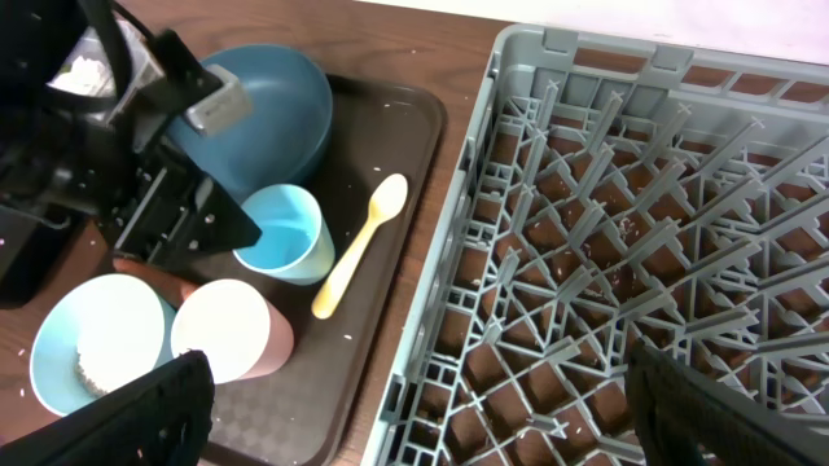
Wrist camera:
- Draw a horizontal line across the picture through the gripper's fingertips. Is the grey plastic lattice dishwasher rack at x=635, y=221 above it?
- Yes.
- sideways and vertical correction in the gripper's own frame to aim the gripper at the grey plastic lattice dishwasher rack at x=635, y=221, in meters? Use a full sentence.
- The alignment correction needed for the grey plastic lattice dishwasher rack at x=635, y=221 in the gripper's own frame is 0.209 meters right and 0.085 meters down.
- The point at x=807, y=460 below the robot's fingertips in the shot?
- Yes.
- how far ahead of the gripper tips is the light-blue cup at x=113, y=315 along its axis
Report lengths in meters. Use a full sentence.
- For the fingertips to be even with the light-blue cup at x=113, y=315, the arm must advance 0.250 meters.
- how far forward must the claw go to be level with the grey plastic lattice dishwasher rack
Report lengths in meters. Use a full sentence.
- Moving straight along its axis, the tool tip reaches the level of the grey plastic lattice dishwasher rack after 0.291 meters.
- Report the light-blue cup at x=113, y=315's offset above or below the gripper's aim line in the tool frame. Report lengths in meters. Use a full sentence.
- For the arm to point straight at the light-blue cup at x=113, y=315, its up/down shift in the gripper frame is 0.164 meters down.
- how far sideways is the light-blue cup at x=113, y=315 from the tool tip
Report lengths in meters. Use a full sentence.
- Relative to the jaws, the side-to-side position of the light-blue cup at x=113, y=315 is 0.282 meters left.
